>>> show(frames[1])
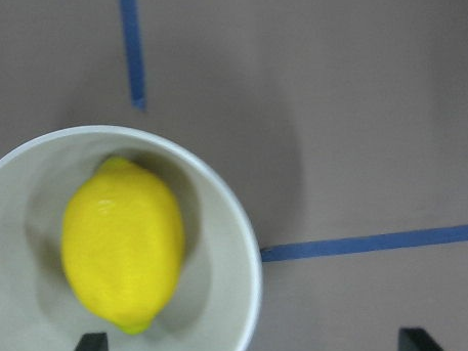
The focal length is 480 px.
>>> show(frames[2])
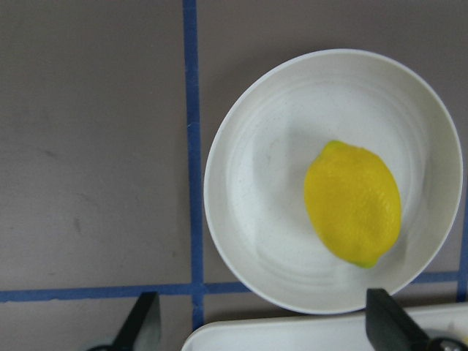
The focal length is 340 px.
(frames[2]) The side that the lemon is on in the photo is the right.
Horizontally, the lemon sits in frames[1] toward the left.
